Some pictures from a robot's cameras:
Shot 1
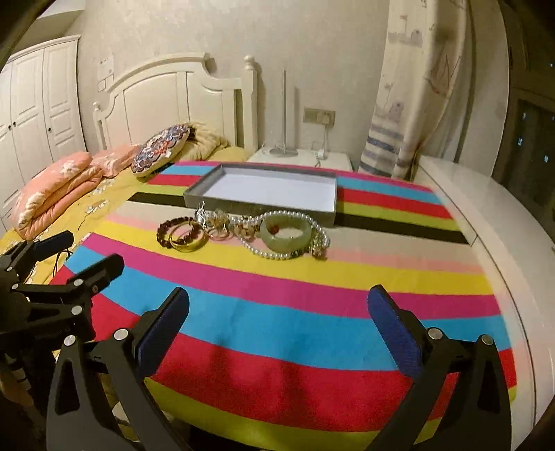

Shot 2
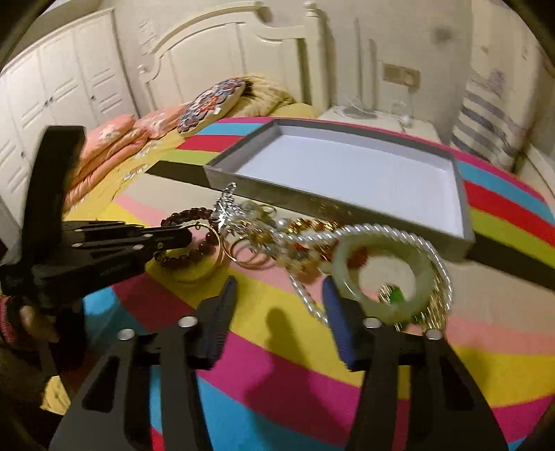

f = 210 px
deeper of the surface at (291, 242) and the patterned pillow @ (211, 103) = The patterned pillow @ (211, 103).
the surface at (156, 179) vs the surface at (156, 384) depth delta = 21.0 centimeters.
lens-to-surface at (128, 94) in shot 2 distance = 143.7 centimeters.
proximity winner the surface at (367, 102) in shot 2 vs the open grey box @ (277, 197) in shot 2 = The open grey box @ (277, 197) in shot 2.
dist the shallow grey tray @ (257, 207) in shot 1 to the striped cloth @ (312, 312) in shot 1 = 20.2 centimeters.
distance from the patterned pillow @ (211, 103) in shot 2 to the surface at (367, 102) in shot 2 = 70.5 centimeters.
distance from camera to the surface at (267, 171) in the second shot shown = 26.6 centimeters.
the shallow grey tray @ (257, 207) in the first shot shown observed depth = 36.3 centimeters.
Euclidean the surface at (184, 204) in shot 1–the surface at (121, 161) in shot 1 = 115.3 centimeters.
